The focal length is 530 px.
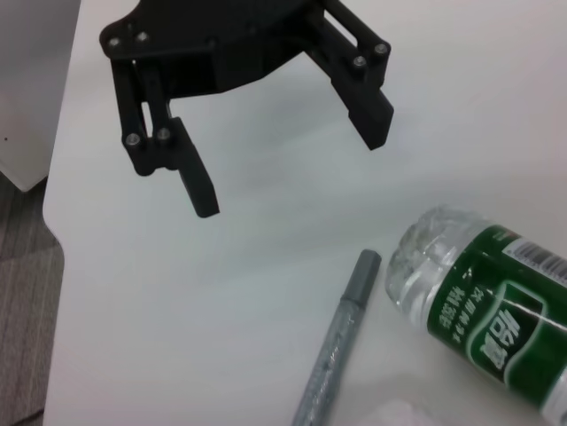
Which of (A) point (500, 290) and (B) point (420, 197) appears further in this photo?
(B) point (420, 197)

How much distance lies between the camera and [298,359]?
277 millimetres

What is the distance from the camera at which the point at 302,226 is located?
0.33 m

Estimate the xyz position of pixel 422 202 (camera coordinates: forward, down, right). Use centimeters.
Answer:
(32.0, -0.7, 7.9)

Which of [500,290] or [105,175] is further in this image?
[105,175]

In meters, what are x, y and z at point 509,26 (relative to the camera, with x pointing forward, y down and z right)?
(0.402, -0.139, 0.163)

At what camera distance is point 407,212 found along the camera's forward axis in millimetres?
318

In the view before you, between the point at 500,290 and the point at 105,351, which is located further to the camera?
the point at 105,351

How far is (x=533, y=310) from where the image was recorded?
0.676 feet

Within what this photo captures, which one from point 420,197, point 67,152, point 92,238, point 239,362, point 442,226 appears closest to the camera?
point 442,226

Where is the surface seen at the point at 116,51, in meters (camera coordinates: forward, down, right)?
(0.194, -0.059, -0.062)

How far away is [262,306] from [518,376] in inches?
5.48

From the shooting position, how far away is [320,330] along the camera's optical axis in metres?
0.28

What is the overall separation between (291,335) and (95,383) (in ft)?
0.36

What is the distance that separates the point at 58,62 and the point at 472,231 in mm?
691

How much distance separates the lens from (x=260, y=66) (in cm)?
20.9

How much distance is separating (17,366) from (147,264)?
1.16 meters

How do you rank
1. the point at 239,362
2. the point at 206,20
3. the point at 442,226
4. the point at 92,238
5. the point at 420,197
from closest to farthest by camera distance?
the point at 206,20, the point at 442,226, the point at 239,362, the point at 420,197, the point at 92,238

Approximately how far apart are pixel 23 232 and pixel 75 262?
136.0cm

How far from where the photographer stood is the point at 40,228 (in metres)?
1.56

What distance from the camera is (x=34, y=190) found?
5.473ft

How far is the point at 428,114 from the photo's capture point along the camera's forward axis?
1.197 feet

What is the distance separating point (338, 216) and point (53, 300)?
1.25m
